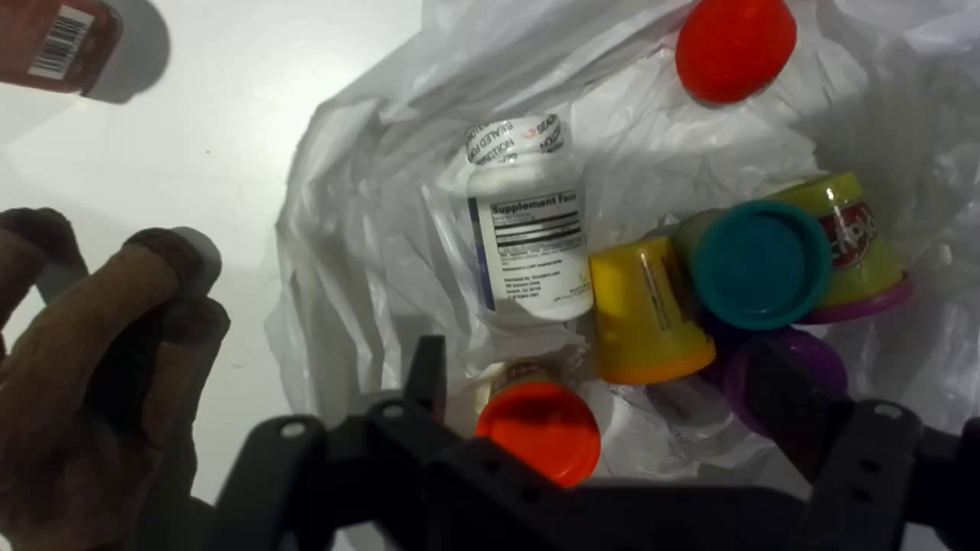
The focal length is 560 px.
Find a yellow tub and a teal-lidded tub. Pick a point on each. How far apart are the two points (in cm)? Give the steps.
Yellow tub: at (648, 314), depth ≈ 22.9 cm
Teal-lidded tub: at (766, 263), depth ≈ 21.6 cm
Offset across the image ≈ 4.7 cm
Depth offset = 22.9 - 21.6 = 1.3 cm
Straight-line distance = √(offset across the image² + depth offset²) = √(4.7² + 1.3²) = 4.9 cm
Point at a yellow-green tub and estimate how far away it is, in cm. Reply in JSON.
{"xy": [857, 236], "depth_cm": 22.5}
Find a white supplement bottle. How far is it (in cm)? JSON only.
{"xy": [533, 236], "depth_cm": 21.7}
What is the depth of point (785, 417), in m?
0.139
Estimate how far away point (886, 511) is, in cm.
8.1
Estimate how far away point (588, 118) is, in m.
0.250
